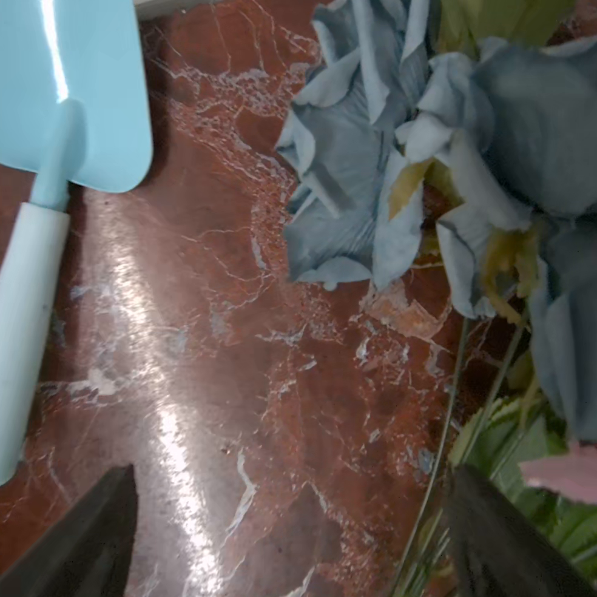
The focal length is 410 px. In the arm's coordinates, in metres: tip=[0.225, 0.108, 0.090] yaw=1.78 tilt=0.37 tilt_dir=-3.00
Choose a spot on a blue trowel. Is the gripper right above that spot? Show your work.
Blue trowel: pixel (56, 96)
Spot straight below the gripper: (285, 360)
Gap right in the picture ≈ -0.086 m
Gap up in the picture ≈ 0.101 m
Picture right, in the arm's axes = (cos(yaw), sin(yaw)) = (cos(1.78), sin(1.78)) = (-0.208, 0.978)
Picture up, in the arm's axes = (-sin(yaw), cos(yaw)) = (-0.978, -0.208)
Move = gap right × picture right + gap up × picture up = -0.086 × (-0.208, 0.978) + 0.101 × (-0.978, -0.208) = (-0.081, -0.105) m
Goal = tip + move = (0.225, 0.108) + (-0.081, -0.105) = (0.144, 0.003) m
Length of the move = √((-0.081)² + (-0.105)²) = 0.133 m
Lined up (within 0.02 m)? 0.133 ≥ 0.02, so no
